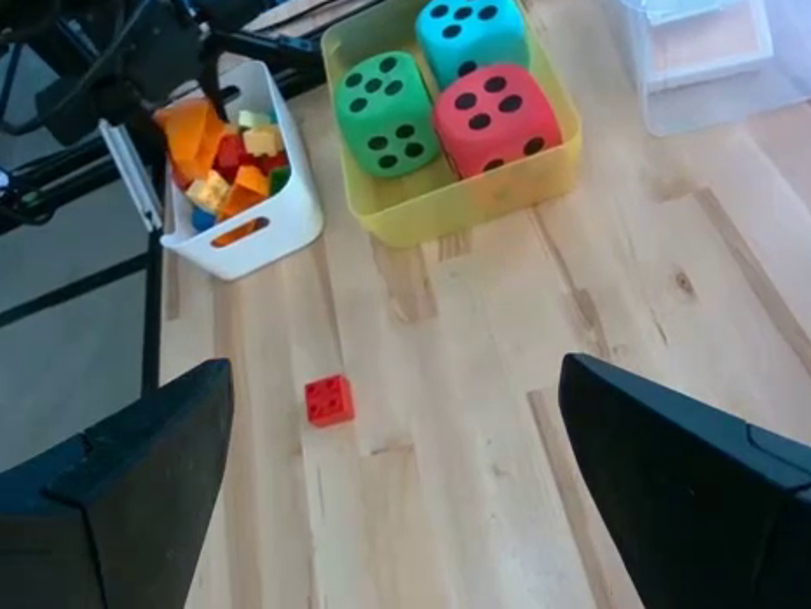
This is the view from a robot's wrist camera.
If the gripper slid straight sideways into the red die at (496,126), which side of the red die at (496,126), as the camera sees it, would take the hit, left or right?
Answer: left
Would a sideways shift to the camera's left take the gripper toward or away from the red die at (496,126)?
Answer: away from
